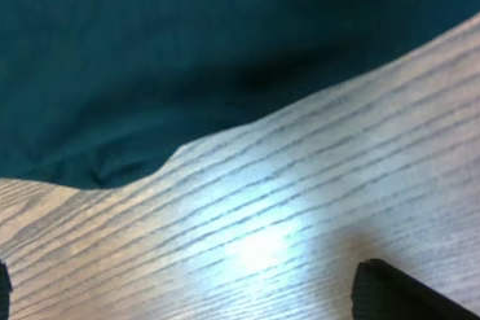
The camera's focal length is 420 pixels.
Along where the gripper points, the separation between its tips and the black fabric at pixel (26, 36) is 16.4 cm.
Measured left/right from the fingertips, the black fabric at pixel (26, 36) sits 8.8 cm to the left.
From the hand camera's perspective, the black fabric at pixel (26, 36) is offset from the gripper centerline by 1.9 cm up.
